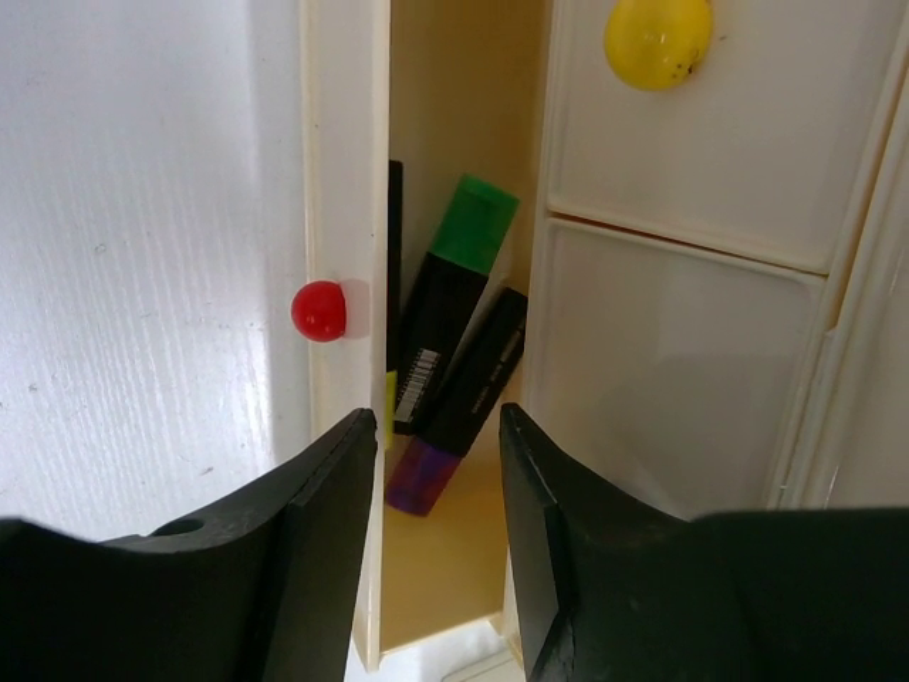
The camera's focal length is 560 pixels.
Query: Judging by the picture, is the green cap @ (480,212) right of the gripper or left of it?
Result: right
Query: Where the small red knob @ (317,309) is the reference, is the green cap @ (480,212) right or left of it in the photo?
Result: right
